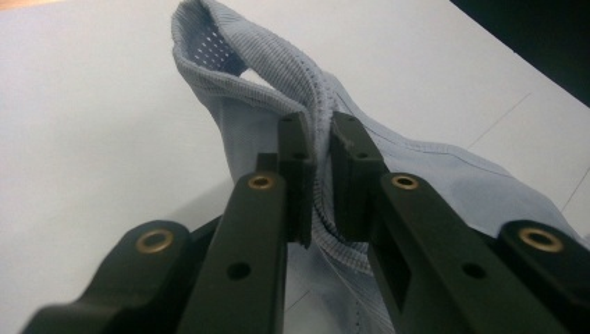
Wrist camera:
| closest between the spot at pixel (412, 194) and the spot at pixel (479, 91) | the spot at pixel (412, 194) |
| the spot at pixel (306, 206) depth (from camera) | 9.1 centimeters |
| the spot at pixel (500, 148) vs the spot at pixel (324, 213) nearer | the spot at pixel (324, 213) |
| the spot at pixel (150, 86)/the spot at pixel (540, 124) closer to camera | the spot at pixel (150, 86) |
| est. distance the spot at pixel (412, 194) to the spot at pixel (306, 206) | 3.1 centimeters |
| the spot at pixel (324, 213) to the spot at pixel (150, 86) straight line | 18.8 centimeters |
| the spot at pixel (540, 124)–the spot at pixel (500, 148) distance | 8.0 centimeters |
